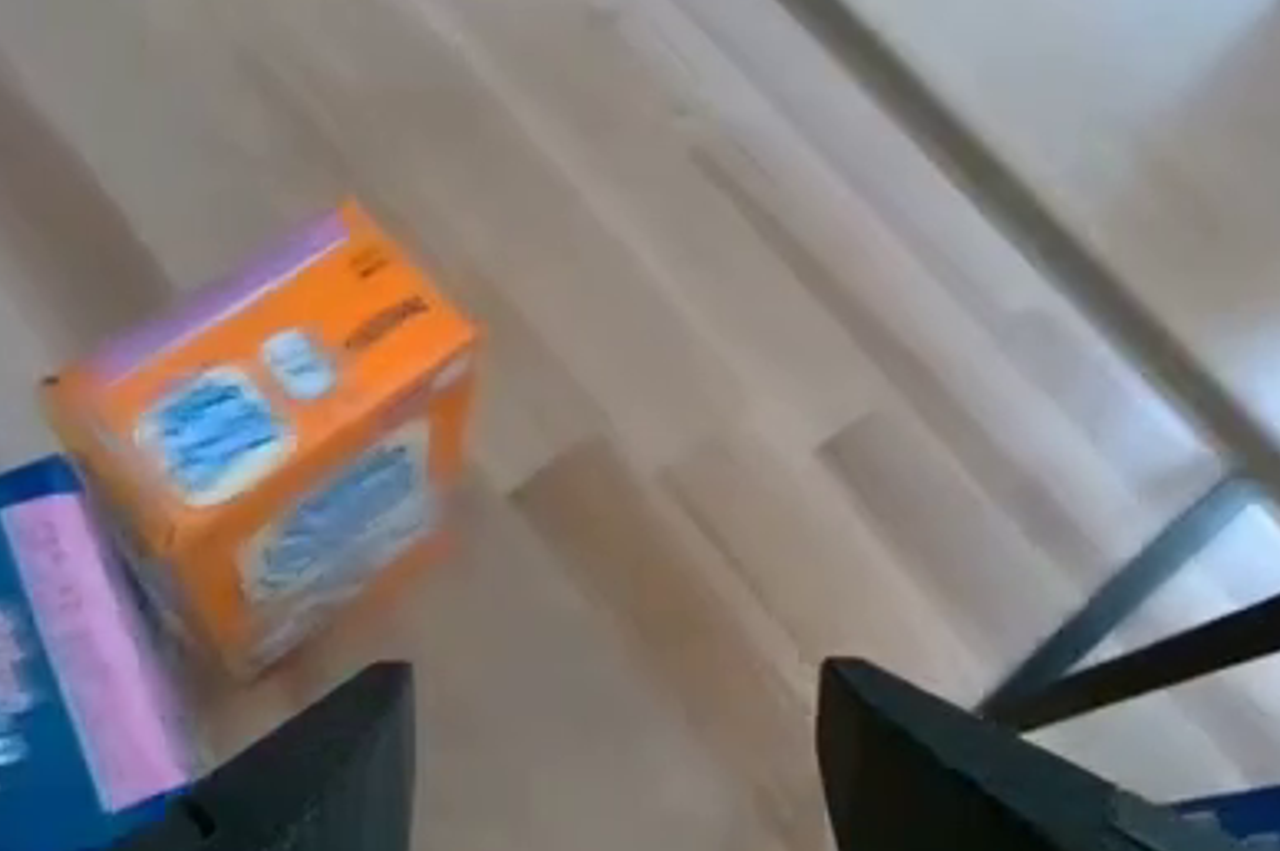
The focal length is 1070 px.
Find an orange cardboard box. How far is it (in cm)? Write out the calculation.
Pixel: (295, 433)
Edge pixels: (124, 542), (477, 334)
Apparent size = sqrt((477 - 124)^2 + (542 - 334)^2) = 410 px
True size ≈ 7.6 cm
Distance from the camera = focal length * true size / apparent size = 1070 * 7.6 / 410 = 19.8 cm
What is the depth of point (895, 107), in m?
0.22
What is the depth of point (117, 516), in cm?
19.3
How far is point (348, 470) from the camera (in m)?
0.22
